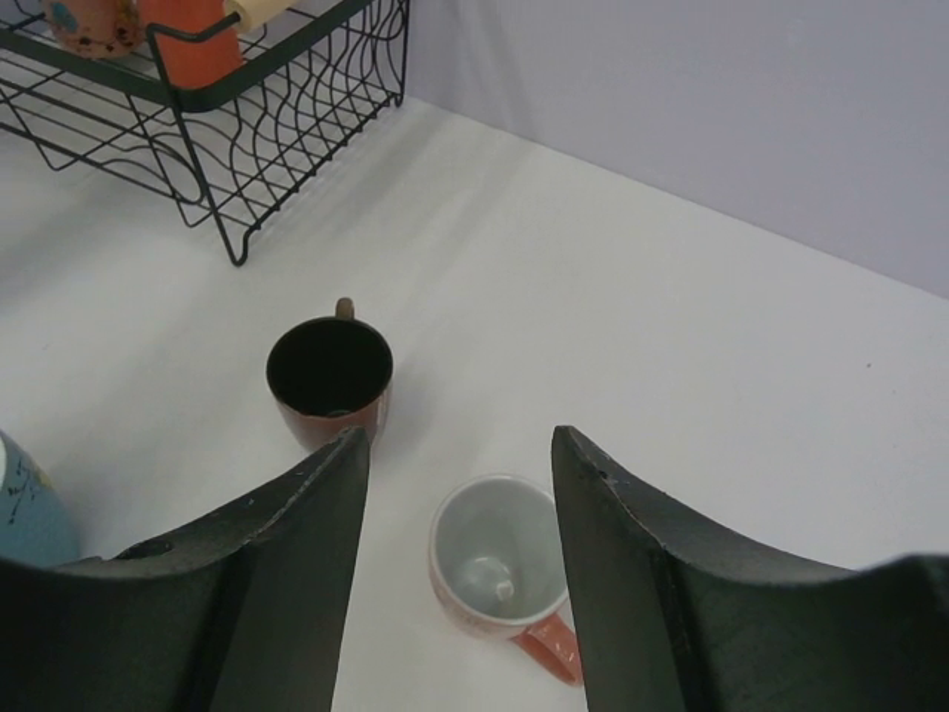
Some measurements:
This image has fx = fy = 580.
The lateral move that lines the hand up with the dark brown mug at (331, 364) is 8cm to the left.
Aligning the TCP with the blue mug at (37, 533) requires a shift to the left.
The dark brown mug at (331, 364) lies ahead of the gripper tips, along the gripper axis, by 14cm.
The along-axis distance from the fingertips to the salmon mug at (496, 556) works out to 5cm.
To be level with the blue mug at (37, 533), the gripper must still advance 3cm.
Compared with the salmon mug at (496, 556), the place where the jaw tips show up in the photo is higher.
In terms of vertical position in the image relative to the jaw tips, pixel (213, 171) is further up.
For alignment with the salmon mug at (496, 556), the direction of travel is right.
